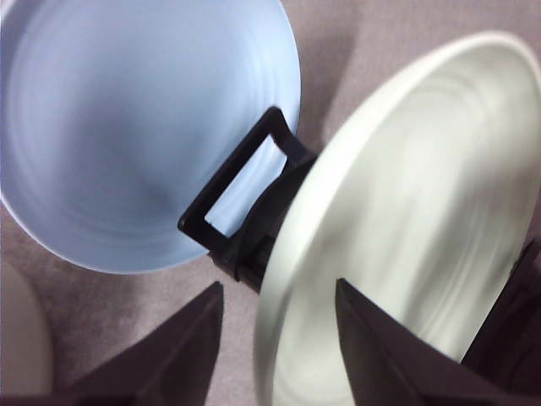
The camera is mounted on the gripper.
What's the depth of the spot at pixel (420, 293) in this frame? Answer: In this image, the depth of the spot at pixel (420, 293) is roughly 22.1 cm.
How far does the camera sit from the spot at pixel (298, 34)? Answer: Looking through the camera, the spot at pixel (298, 34) is about 38.0 cm away.
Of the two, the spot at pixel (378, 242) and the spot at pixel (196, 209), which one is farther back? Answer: Of the spot at pixel (378, 242) and the spot at pixel (196, 209), the camera is farther from the spot at pixel (196, 209).
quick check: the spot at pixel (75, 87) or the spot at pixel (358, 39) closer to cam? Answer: Between the spot at pixel (75, 87) and the spot at pixel (358, 39), the one closer to the camera is the spot at pixel (75, 87).
